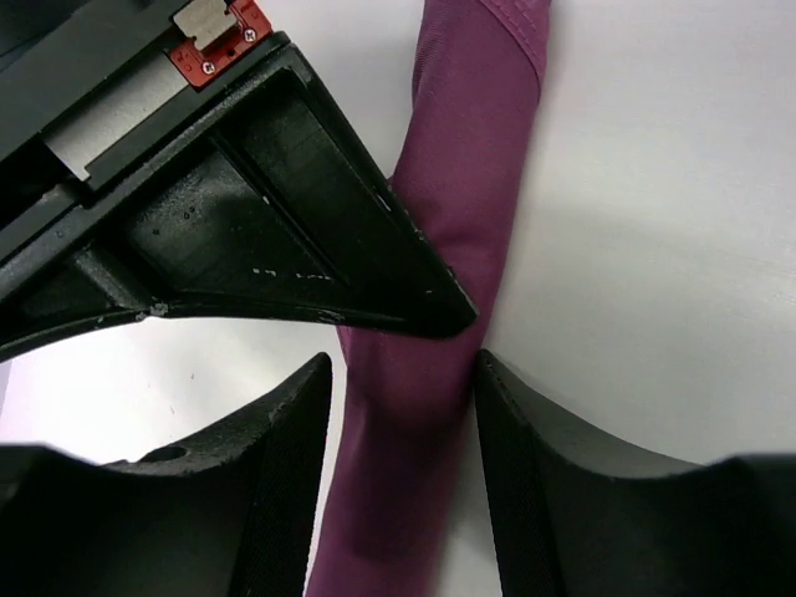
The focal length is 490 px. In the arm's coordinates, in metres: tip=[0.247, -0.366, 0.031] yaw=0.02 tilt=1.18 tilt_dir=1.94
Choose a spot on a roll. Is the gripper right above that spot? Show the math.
Roll: at (467, 162)
Where the gripper would land: (399, 361)
Offset right in the picture ≈ 0.027 m
Offset up in the picture ≈ 0.056 m
Picture right, in the arm's axes = (cos(yaw), sin(yaw)) = (cos(0.02), sin(0.02)) = (1.000, 0.020)
Picture up, in the arm's axes = (-sin(yaw), cos(yaw)) = (-0.020, 1.000)
Move = offset right × picture right + offset up × picture up = 0.027 × (1.000, 0.020) + 0.056 × (-0.020, 1.000) = (0.026, 0.057) m
New position = tip + move = (0.247, -0.366) + (0.026, 0.057) = (0.273, -0.309) m
Length of the move = √(0.026² + 0.057²) = 0.063 m
Lined up (within 0.02 m)? 0.063 ≥ 0.02, so no
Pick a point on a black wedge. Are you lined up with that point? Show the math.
Black wedge: at (249, 212)
Where the gripper would land: (399, 361)
Offset right in the picture ≈ 0.006 m, after correcting for the viewing angle (in raw pixels, the point is left of the landing spot)
Offset up in the picture ≈ 0.031 m
Picture right, in the arm's axes = (cos(yaw), sin(yaw)) = (cos(0.02), sin(0.02)) = (1.000, 0.020)
Picture up, in the arm's axes = (-sin(yaw), cos(yaw)) = (-0.020, 1.000)
Move = offset right × picture right + offset up × picture up = 0.006 × (1.000, 0.020) + 0.031 × (-0.020, 1.000) = (0.005, 0.031) m
New position = tip + move = (0.247, -0.366) + (0.005, 0.031) = (0.252, -0.335) m
Length of the move = √(0.005² + 0.031²) = 0.031 m
Lined up (within 0.02 m)? 0.031 ≥ 0.02, so no
